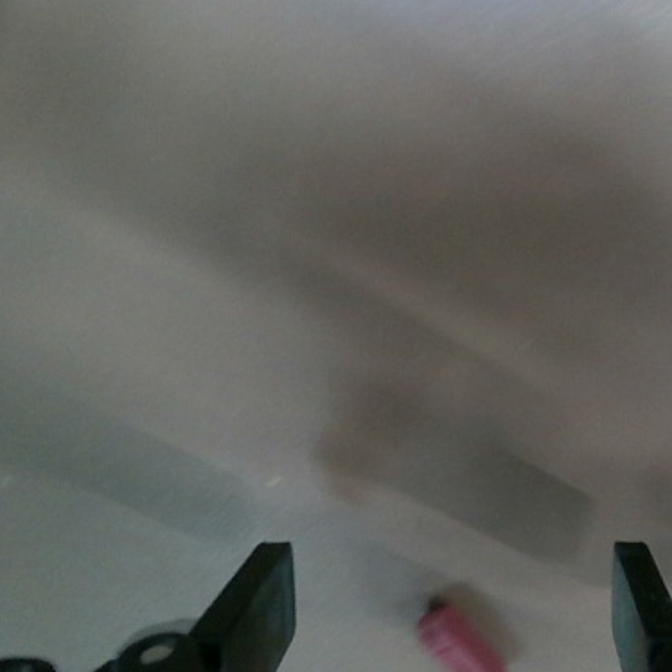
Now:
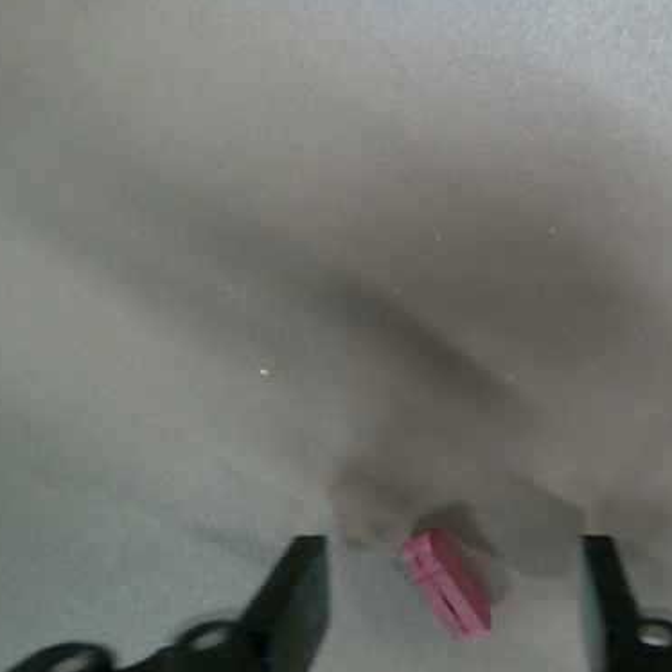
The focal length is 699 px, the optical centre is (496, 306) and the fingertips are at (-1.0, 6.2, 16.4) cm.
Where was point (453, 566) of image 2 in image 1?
[467, 636]
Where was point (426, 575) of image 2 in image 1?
[442, 649]
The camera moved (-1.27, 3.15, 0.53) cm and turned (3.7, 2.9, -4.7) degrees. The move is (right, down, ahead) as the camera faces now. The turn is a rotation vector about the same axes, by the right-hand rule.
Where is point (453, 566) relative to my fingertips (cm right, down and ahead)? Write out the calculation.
Same point in image 1: (467, 636)
Lens distortion: small
Without the rotation = (467, 636) rotated by (-3.7, -2.9, 4.7) degrees = (400, 689)
Shift in y = 689 - 566 = 123 px
Pixels from centre = 689 - 306 = 383 px
Depth = (focal length * move down - pixels from centre * move ahead) / shift = (699 * 3.15 - 383 * 0.53) / 123 = (2201.85 - 202.99) / 123 = 1998.86 / 123 = 16.3 cm
Right of the camera = (x - centre x) * depth / focal length = (453 - 496) * 16.3 / 699 = -1.0 cm
Down from the camera = (y - centre y) * depth / focal length = (566 - 306) * 16.3 / 699 = 6.1 cm
From the fingertips = (right, down, depth) - fingertips = (-1.0, 6.1, 16.3) - (-1.0, 6.2, 16.4) = (0.0, -0.1, -0.1) cm
Would closing now pinch that exact spot? yes
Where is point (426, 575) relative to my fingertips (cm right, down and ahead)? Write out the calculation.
Same point in image 1: (442, 649)
Lens distortion: small
Without the rotation = (442, 649) rotated by (-3.7, -2.9, 4.7) degrees = (373, 702)
Shift in y = 702 - 575 = 127 px
Pixels from centre = 702 - 306 = 396 px
Depth = (focal length * move down - pixels from centre * move ahead) / shift = (699 * 3.15 - 396 * 0.53) / 127 = (2201.85 - 209.88) / 127 = 1991.97 / 127 = 15.7 cm
Right of the camera = (x - centre x) * depth / focal length = (426 - 496) * 15.7 / 699 = -1.6 cm
Down from the camera = (y - centre y) * depth / focal length = (575 - 306) * 15.7 / 699 = 6.0 cm
From the fingertips = (right, down, depth) - fingertips = (-1.6, 6.0, 15.7) - (-1.0, 6.2, 16.4) = (-0.6, -0.2, -0.7) cm
Would closing now pinch that exact spot? yes
